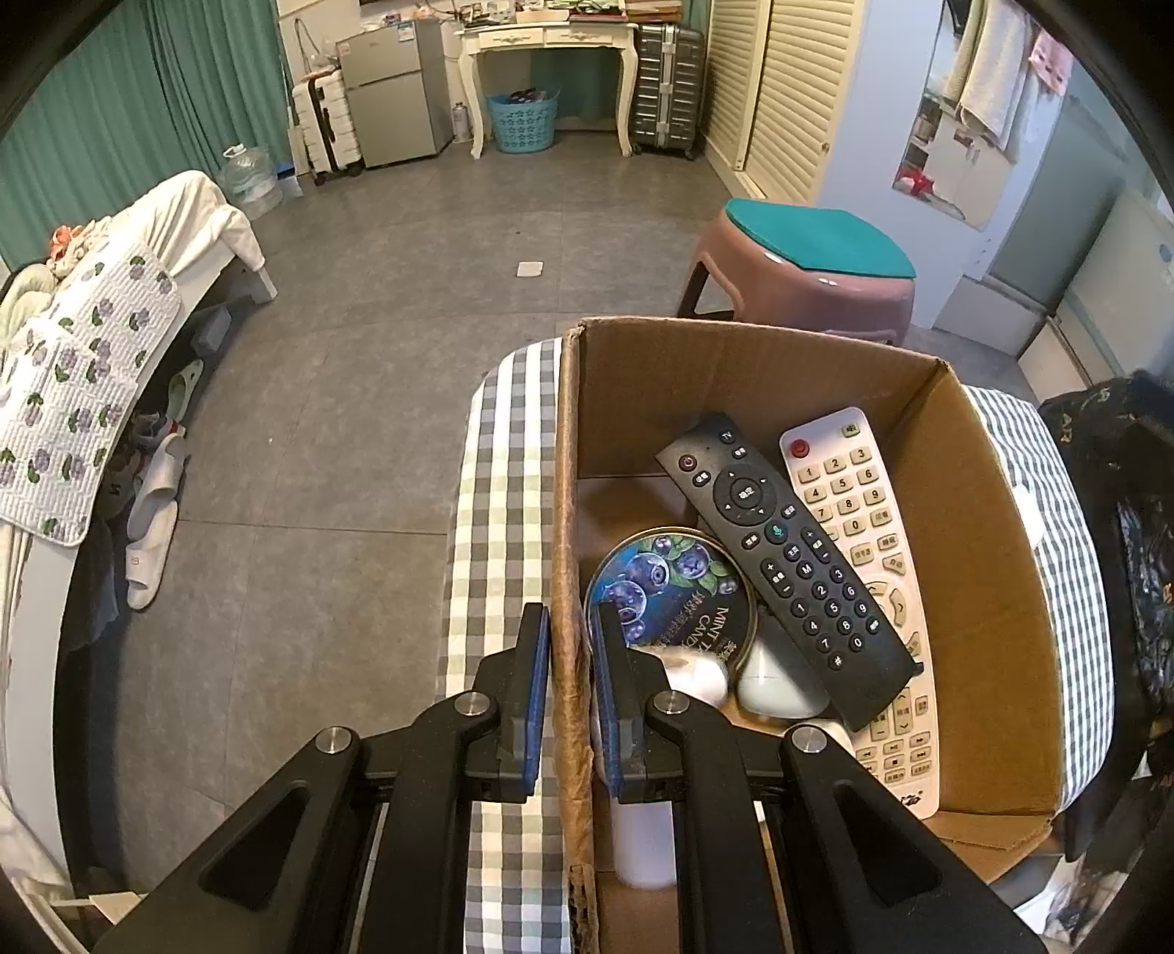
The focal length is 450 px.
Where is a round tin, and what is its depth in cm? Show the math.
Pixel: (679, 591)
Edge pixels: (661, 645), (694, 529)
Apparent span = sqrt((694 - 661)^2 + (645 - 529)^2) = 121 px
Physical span ≈ 4.7 cm
Distance = focal length * physical span / apparent span = 450 * 4.7 / 121 = 17.5 cm
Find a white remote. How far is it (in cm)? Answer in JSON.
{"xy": [837, 472], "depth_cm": 17.6}
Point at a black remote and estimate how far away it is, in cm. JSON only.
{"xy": [829, 614], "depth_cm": 14.3}
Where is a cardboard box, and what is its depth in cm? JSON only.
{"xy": [637, 382], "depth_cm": 17.1}
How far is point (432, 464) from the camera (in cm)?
88.1
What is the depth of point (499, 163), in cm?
166.1
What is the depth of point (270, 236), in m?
1.498
